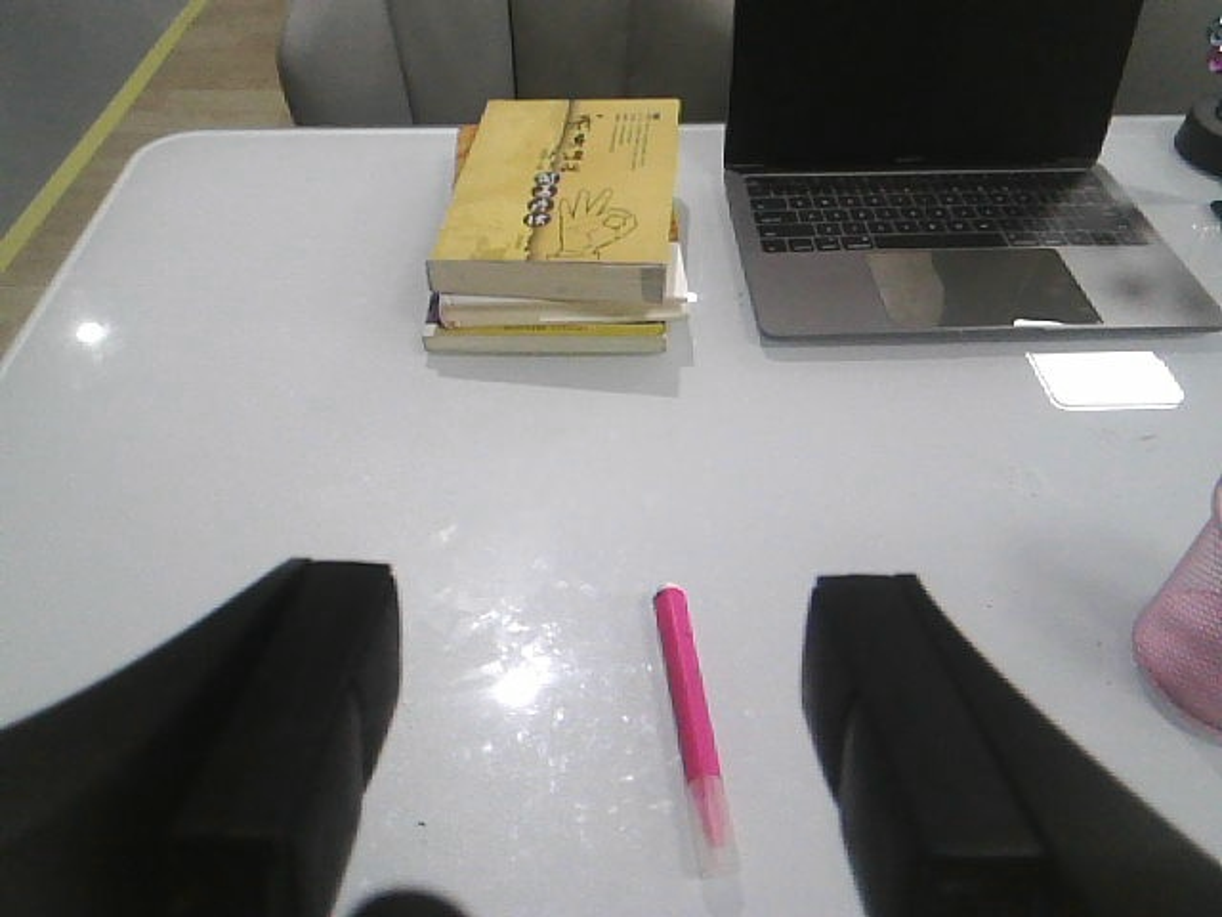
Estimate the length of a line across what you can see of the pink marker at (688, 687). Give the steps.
True size ≈ 12.4 cm
Edges: (670, 584), (720, 872)
Size in the image = √((720 − 670)² + (872 − 584)²) = 292 px
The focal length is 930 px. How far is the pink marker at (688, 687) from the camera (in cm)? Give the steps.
Distance from the camera = focal length × true size / size in the image = 930 × 12.4 / 292 = 39.5 cm
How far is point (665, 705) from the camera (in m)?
0.42
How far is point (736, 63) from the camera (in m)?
0.70
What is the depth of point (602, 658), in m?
0.44
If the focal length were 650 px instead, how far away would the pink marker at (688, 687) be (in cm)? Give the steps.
Distance from the camera = focal length × true size / size in the image = 650 × 12.4 / 292 = 27.6 cm
